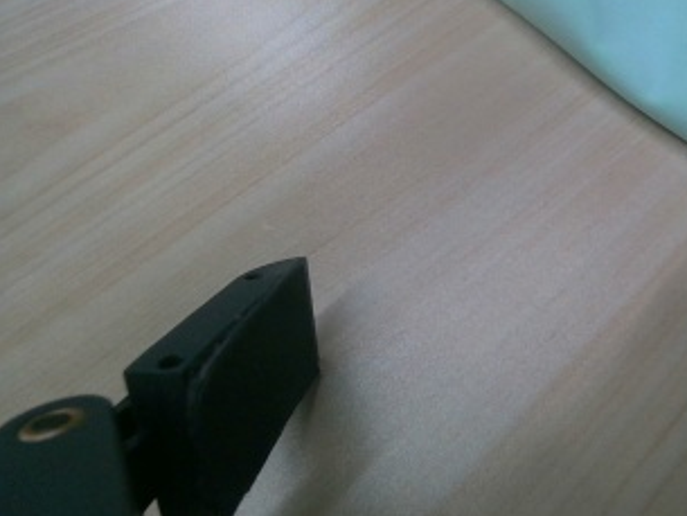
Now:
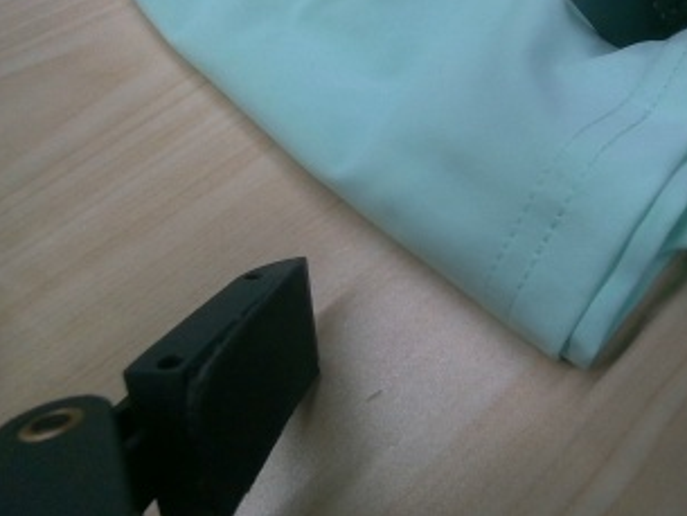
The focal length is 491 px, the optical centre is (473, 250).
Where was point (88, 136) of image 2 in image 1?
[31, 193]
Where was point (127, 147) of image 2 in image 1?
[72, 205]
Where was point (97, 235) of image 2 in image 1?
[36, 304]
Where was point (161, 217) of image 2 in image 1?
[105, 283]
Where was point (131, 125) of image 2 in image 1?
[78, 180]
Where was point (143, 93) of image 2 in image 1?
[91, 145]
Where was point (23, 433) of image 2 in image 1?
on the gripper
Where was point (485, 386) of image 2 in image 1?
[448, 469]
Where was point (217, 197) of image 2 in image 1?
[166, 259]
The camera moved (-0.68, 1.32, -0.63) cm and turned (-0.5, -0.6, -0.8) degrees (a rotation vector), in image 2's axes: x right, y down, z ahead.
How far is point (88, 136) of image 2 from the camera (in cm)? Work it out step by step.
In image 1: (31, 193)
Lens distortion: small
Corrected for the turn = (31, 193) rotated by (0.5, 0.6, 0.8) degrees = (41, 183)
Shift in x = 41 - 88 = -47 px
Pixels from centre = 41 - 473 = -432 px
Depth = (focal length * move right - pixels from centre * move ahead) / shift = (491 * (-0.68) - (-432) * (-0.63)) / (-47) = (-333.88 - 272.16) / (-47) = -606.04 / (-47) = 12.9 cm
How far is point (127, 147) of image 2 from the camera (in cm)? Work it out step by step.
In image 1: (72, 205)
Lens distortion: small
Corrected for the turn = (72, 205) rotated by (0.5, 0.6, 0.8) degrees = (81, 196)
Shift in y = 196 - 147 = 49 px
Pixels from centre = 196 - 250 = -54 px
Depth = (focal length * move down - pixels from centre * move ahead) / shift = (491 * 1.32 - (-54) * (-0.63)) / 49 = (648.12 - 34.02) / 49 = 614.1 / 49 = 12.5 cm
